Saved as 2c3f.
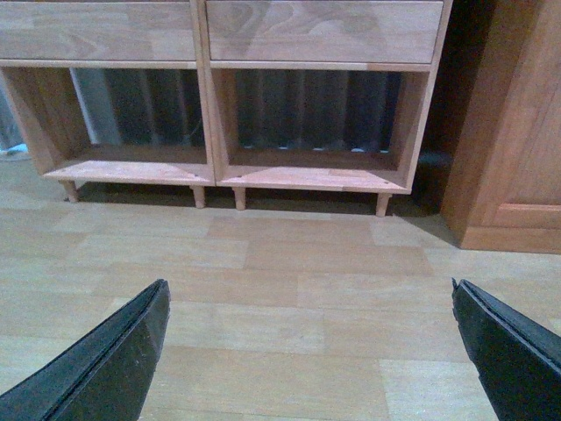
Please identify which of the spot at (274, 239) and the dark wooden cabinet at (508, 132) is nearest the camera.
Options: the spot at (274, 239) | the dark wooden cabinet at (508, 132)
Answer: the dark wooden cabinet at (508, 132)
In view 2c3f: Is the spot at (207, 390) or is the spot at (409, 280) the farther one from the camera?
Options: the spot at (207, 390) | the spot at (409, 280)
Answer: the spot at (409, 280)
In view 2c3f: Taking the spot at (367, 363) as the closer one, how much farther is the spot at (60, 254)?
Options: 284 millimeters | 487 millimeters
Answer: 284 millimeters
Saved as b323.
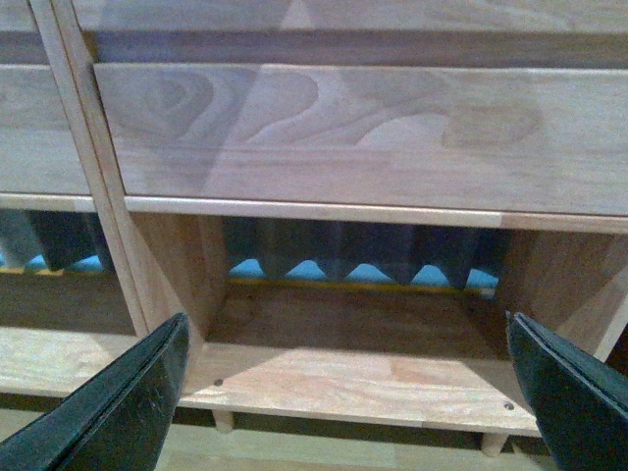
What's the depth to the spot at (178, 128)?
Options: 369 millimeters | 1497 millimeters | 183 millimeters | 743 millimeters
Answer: 369 millimeters
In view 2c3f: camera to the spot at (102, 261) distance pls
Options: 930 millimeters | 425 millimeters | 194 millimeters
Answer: 930 millimeters
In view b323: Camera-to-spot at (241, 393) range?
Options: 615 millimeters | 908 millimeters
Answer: 615 millimeters
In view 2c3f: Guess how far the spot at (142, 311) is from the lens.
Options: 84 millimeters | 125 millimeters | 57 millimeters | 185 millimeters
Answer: 84 millimeters
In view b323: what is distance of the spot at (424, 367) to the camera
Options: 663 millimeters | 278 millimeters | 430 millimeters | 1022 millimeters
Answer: 663 millimeters
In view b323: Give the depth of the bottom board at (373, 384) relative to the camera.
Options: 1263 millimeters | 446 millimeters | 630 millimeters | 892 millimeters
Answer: 630 millimeters
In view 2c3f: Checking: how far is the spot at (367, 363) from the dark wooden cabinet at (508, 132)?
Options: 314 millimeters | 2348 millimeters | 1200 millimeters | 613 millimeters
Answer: 613 millimeters
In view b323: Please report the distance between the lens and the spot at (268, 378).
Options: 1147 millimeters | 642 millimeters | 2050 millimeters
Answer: 642 millimeters
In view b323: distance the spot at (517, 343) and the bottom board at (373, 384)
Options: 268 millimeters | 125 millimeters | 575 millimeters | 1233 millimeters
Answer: 575 millimeters
